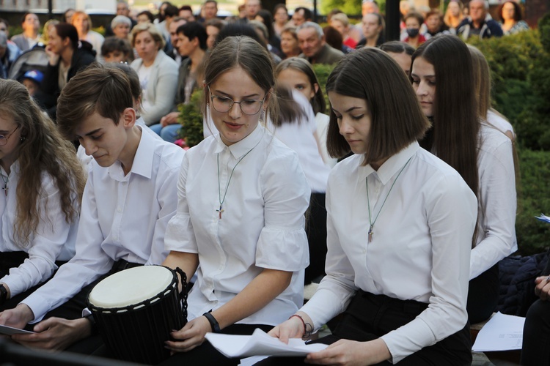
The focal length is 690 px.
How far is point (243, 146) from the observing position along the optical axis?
2.84m

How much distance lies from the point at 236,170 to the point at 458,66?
3.95 feet

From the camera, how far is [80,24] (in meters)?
11.3

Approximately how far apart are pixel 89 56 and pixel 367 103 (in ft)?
20.2

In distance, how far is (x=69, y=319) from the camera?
3.18 meters

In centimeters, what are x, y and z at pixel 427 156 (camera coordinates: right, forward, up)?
(55, 250, 10)

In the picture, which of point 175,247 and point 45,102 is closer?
point 175,247

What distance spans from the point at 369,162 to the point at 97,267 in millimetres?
1534

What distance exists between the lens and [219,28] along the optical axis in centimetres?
820

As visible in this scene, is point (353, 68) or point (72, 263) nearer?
point (353, 68)

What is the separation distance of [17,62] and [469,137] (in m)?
6.65

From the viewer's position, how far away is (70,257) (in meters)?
3.62

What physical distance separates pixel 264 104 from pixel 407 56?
2085 mm

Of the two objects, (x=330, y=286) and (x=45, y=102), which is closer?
(x=330, y=286)

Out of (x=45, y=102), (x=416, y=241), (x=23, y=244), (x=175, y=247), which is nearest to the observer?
(x=416, y=241)

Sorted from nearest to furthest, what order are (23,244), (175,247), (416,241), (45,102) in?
1. (416,241)
2. (175,247)
3. (23,244)
4. (45,102)

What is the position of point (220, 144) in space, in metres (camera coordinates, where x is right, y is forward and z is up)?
(-0.23, 2.90, 0.16)

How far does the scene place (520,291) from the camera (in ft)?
11.6

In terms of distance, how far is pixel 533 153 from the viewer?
675 centimetres

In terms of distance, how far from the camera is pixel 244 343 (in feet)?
7.27

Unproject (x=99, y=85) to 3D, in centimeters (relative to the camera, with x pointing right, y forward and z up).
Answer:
(-79, 313, 44)

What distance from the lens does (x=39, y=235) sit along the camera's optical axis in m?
3.47

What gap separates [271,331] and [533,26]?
13.4 m
